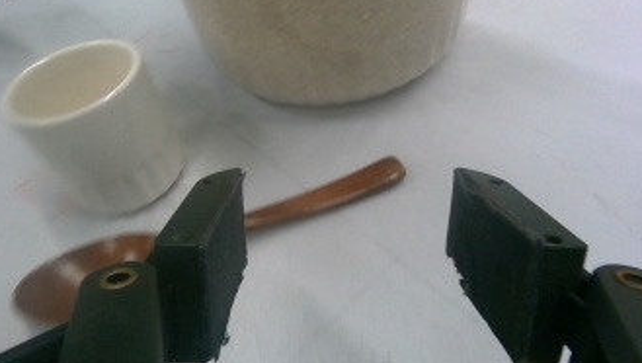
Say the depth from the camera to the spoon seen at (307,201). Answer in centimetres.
21.1 centimetres
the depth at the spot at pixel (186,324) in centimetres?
7.3 centimetres
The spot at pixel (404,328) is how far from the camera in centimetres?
16.8 centimetres
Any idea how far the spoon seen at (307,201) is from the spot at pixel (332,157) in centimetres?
3.4 centimetres
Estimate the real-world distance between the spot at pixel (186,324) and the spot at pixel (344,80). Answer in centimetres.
17.5 centimetres
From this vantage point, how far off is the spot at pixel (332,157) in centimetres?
23.3 centimetres
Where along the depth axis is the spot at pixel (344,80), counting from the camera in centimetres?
22.5 centimetres
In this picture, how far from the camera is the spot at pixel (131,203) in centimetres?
21.4 centimetres
